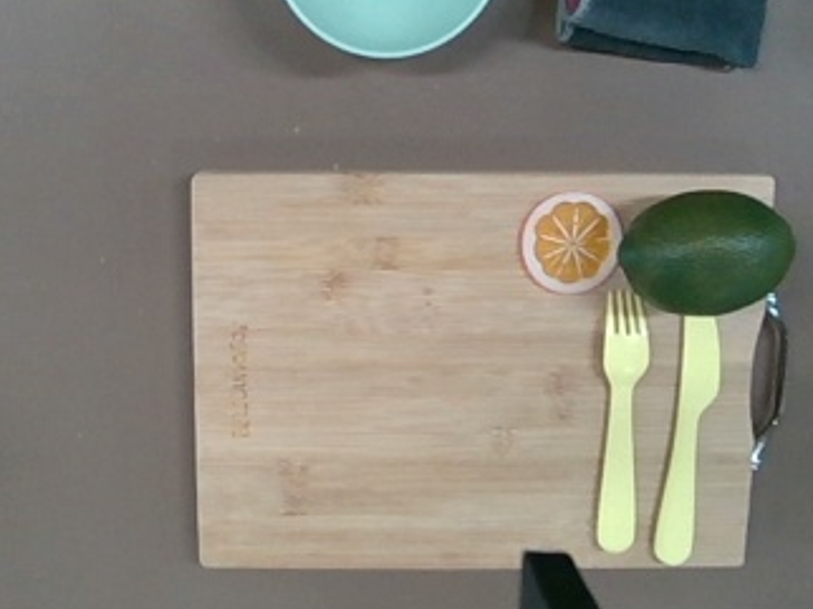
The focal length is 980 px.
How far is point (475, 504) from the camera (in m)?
0.579
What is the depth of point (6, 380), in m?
0.586
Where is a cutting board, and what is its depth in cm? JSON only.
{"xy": [397, 397], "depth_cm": 56.9}
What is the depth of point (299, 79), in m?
0.556
